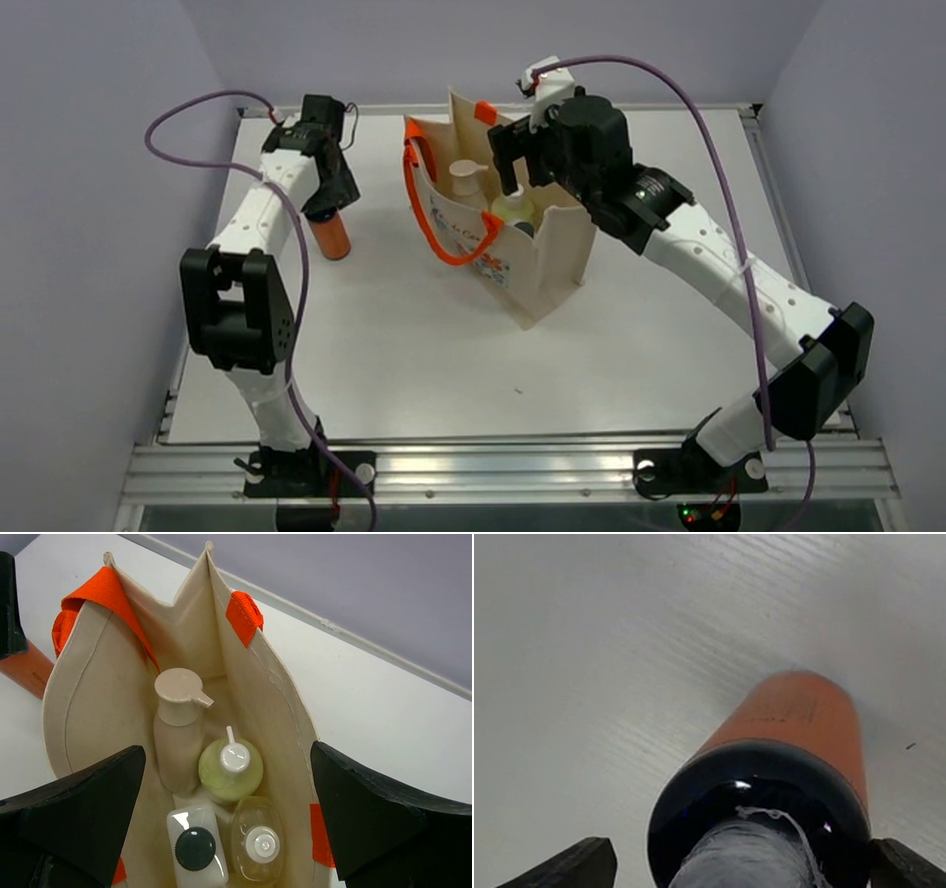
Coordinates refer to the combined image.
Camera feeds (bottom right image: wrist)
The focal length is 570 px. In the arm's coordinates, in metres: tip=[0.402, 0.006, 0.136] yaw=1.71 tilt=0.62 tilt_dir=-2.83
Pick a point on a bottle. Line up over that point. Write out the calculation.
Bottle: at (786, 729)
Where the gripper would land: (738, 849)
Offset right in the picture ≈ 0.011 m
Offset up in the picture ≈ 0.031 m
Picture right, in the arm's axes = (cos(yaw), sin(yaw)) = (cos(1.71), sin(1.71)) = (-0.139, 0.990)
Picture up, in the arm's axes = (-sin(yaw), cos(yaw)) = (-0.990, -0.139)
Move = offset right * picture right + offset up * picture up = 0.011 * (-0.139, 0.990) + 0.031 * (-0.990, -0.139) = (-0.032, 0.007) m
New position = tip + move = (0.402, 0.006) + (-0.032, 0.007) = (0.370, 0.013) m
Distance to move = sqrt((-0.032)^2 + 0.007^2) = 0.033 m
Already lined up (within 0.02 m)? 0.033 >= 0.02, so no
